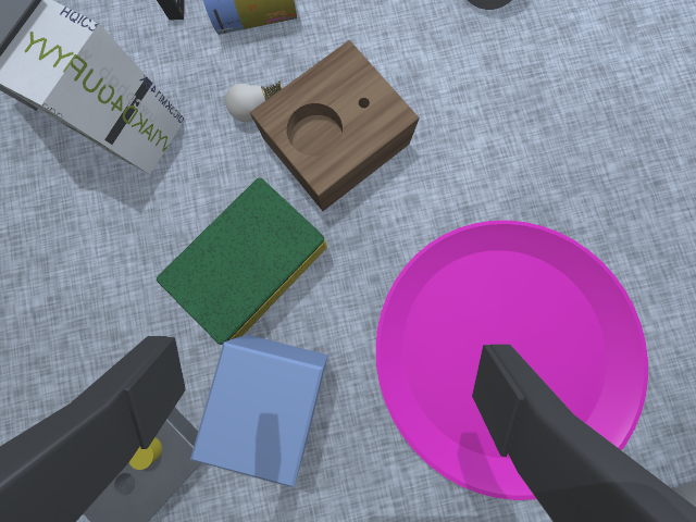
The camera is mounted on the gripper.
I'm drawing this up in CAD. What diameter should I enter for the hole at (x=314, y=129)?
About 4 cm.

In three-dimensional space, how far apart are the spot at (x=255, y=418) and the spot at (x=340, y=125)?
About 18 cm.

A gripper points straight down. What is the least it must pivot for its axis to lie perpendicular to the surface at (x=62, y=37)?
About 0 deg.

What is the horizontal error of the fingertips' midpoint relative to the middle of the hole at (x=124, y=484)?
About 16 cm.

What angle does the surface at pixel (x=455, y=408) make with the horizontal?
About 0 deg.

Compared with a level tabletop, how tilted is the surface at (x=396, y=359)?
About 27 deg.

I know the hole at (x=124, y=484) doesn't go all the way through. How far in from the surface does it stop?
About 1 cm.

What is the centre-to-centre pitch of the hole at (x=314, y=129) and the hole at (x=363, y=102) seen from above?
About 4 cm.

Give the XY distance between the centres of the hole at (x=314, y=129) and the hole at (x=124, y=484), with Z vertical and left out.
About 24 cm.

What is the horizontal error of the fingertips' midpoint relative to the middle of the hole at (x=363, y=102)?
About 14 cm.

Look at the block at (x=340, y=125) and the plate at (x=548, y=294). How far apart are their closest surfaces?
About 6 cm.

